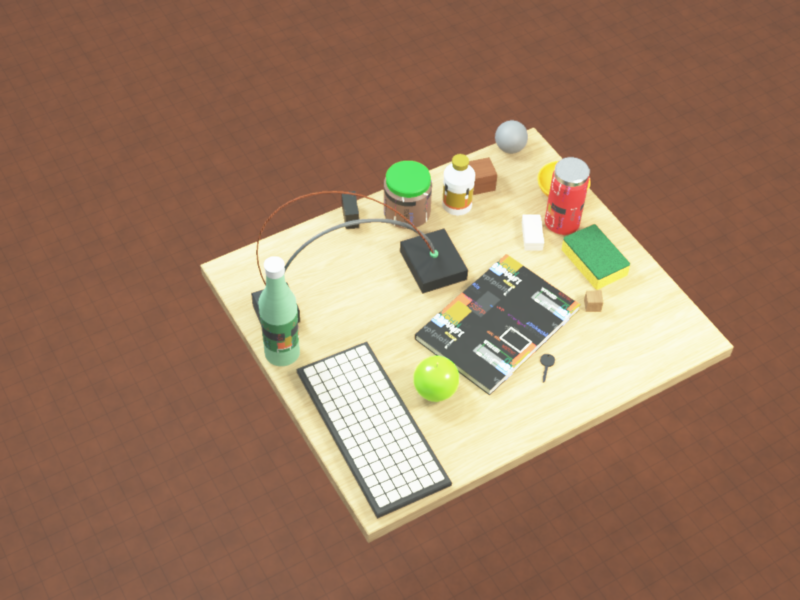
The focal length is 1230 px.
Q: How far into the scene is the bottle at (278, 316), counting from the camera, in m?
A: 1.93 m
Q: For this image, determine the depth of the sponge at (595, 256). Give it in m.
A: 2.16 m
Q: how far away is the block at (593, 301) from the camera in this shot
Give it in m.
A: 2.11 m
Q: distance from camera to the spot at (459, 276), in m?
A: 2.14 m
